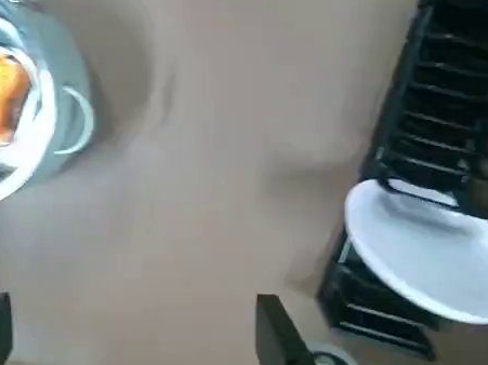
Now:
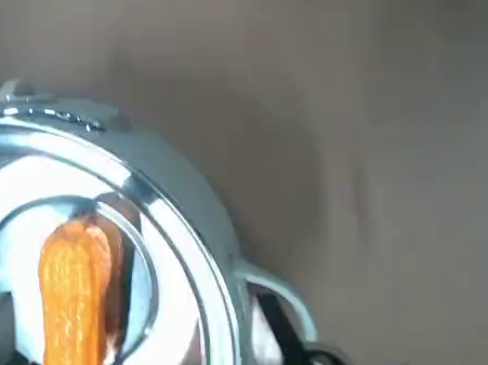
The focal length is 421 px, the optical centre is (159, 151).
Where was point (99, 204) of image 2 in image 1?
[16, 51]
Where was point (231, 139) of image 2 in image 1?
[109, 37]
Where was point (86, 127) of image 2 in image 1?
[11, 1]
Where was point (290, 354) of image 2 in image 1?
on the gripper
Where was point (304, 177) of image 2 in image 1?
[145, 70]
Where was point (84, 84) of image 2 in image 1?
out of view
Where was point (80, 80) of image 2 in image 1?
out of view
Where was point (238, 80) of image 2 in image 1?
[121, 2]
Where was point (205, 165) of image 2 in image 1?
[91, 49]
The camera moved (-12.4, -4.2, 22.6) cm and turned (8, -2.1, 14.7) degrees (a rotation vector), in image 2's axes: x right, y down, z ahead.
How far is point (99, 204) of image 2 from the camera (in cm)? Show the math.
Same point in image 1: (16, 51)
Lens distortion: small
Corrected for the turn = (16, 51) rotated by (-8, 2.1, -14.7) degrees = (22, 148)
Parallax in x = 22 − 99 = -77 px
Pixels from centre = 22 − 159 = -137 px
Depth = (focal length × move right − pixels from centre × move ahead) / parallax = (421 × (-12.4) − (-137) × 22.6) / (-77) = (-5220.4 − (-3096.2)) / (-77) = -2124.2 / (-77) = 27.6 cm
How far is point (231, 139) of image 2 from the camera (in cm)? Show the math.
Same point in image 1: (109, 37)
Lens distortion: small
Corrected for the turn = (109, 37) rotated by (-8, 2.1, -14.7) degrees = (106, 112)
Parallax in x = 106 − 231 = -125 px
Pixels from centre = 106 − 159 = -53 px
Depth = (focal length × move right − pixels from centre × move ahead) / parallax = (421 × (-12.4) − (-53) × 22.6) / (-125) = (-5220.4 − (-1197.8)) / (-125) = -4022.6 / (-125) = 32.2 cm
